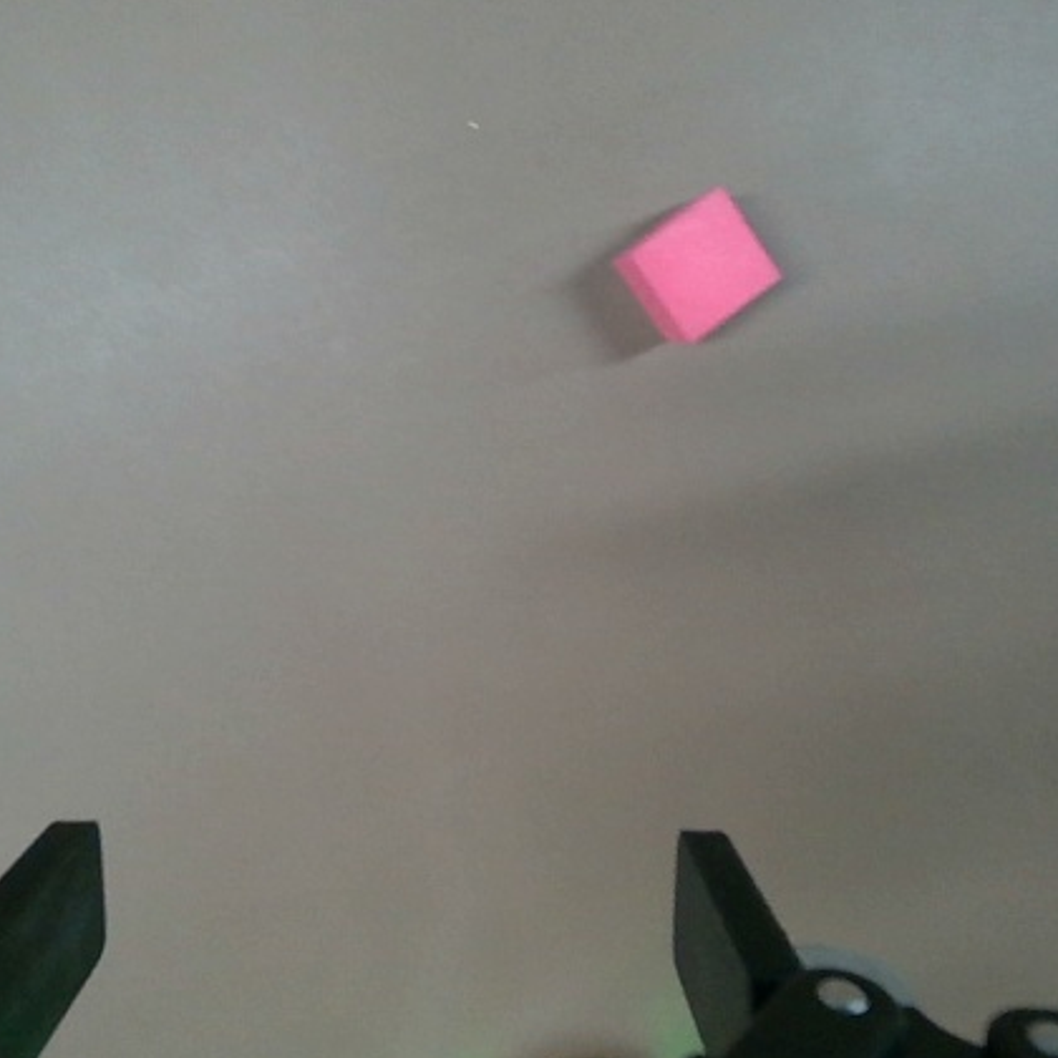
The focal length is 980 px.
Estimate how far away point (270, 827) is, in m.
0.658
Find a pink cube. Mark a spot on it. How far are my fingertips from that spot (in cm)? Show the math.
Where the fingertips would meet: at (389, 886), depth ≈ 16.4 cm
Pink cube: at (704, 265), depth ≈ 52.1 cm
Forward = object depth - fingertip depth = 52.1 - 16.4 = 35.7 cm
Right of the fingertips ≈ 14.6 cm
Down from the fingertips ≈ -19.7 cm
Straight-line distance = √(forward² + right² + down²) = √(35.7² + 14.6² + (-19.7)²) = 43.3 cm
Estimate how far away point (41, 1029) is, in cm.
12.7
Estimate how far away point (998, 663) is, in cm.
62.9
